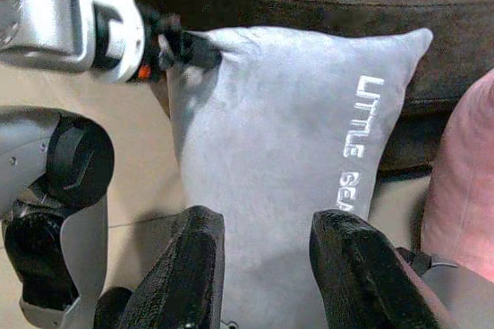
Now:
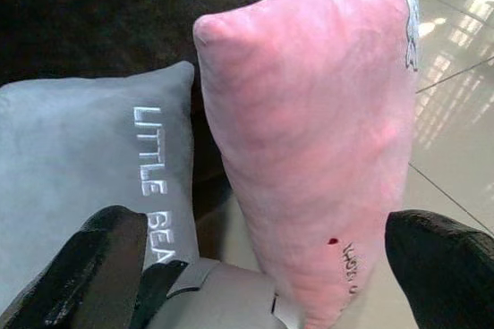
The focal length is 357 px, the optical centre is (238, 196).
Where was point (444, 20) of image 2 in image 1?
out of view
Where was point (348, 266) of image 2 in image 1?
out of view
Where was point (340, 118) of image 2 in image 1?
out of view
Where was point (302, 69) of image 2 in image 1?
out of view
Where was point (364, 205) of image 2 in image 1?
out of view
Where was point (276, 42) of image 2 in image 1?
out of view
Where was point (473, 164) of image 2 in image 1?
out of view
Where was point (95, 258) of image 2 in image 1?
on the gripper
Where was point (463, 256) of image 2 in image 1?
on the gripper
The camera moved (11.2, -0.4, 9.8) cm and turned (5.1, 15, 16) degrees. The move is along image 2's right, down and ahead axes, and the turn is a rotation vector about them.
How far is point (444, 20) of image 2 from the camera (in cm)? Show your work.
Same point in image 1: out of view, so can't triangulate
Depth ≈ 93.9 cm
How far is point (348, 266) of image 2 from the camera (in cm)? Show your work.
Same point in image 1: out of view, so can't triangulate
Depth ≈ 37.3 cm
